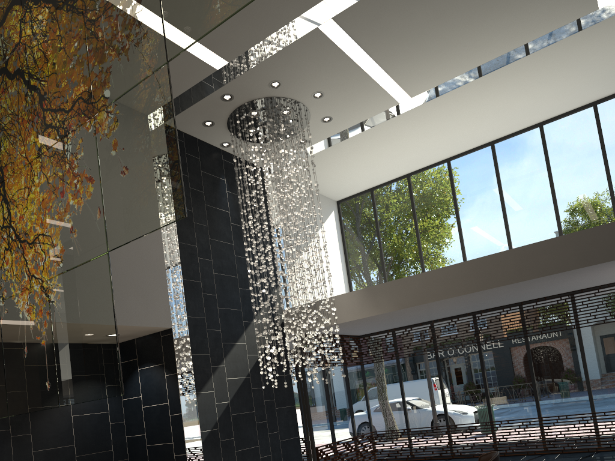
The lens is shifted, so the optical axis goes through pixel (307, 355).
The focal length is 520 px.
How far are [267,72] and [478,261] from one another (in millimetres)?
3976

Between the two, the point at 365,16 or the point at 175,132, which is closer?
the point at 175,132

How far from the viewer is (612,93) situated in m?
8.69

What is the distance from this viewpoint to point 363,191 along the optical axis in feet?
37.5

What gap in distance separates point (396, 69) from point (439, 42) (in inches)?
26.4

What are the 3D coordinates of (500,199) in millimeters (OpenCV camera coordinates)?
(3639, -2928, 9760)

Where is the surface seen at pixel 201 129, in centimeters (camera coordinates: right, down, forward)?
(-165, -352, 807)

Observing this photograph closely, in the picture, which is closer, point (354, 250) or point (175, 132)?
point (175, 132)

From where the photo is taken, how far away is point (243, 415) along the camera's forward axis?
8149 mm

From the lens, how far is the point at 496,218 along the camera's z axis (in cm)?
983

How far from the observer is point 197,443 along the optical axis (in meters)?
7.29

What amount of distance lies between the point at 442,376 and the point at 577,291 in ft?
9.49

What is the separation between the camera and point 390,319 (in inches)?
371

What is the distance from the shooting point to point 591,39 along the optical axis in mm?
7163

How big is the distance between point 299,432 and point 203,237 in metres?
3.74

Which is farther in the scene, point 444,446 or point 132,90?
point 444,446

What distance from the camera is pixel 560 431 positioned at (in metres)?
9.15

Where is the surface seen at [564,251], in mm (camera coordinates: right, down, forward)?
(3511, -1415, 7066)

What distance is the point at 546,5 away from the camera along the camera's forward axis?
20.9 ft

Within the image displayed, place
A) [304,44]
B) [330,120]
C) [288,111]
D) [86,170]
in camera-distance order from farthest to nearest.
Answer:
1. [330,120]
2. [288,111]
3. [304,44]
4. [86,170]

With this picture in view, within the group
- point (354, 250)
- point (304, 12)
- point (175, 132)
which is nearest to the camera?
point (175, 132)

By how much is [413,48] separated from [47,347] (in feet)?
21.5

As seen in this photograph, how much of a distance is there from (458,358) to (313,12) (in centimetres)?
656
